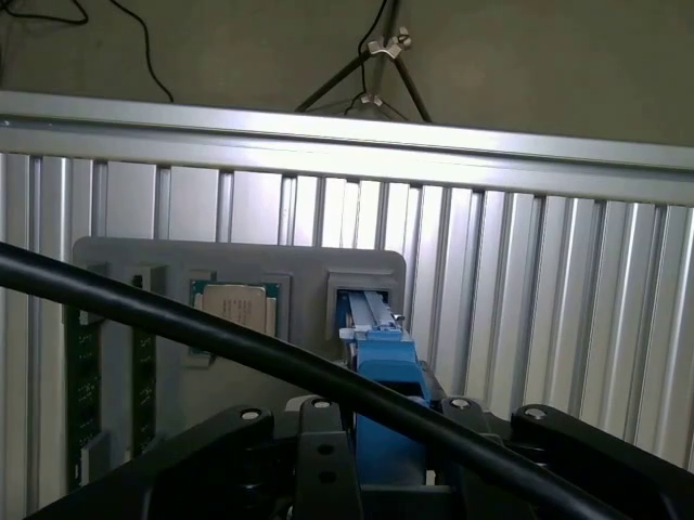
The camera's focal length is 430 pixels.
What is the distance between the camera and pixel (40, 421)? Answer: Relative to the camera, pixel (40, 421) sits at a depth of 27.4 cm.
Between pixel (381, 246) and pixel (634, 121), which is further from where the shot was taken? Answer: Of pixel (634, 121) and pixel (381, 246), the more remote from the camera is pixel (634, 121).
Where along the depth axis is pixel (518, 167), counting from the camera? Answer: The picture puts pixel (518, 167) at a depth of 27.0 cm.
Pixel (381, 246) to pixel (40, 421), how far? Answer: As the crow flies, pixel (381, 246) to pixel (40, 421) is 24.8 cm.
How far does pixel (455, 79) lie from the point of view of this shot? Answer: The distance between the lens and pixel (455, 79) is 110.7 cm.
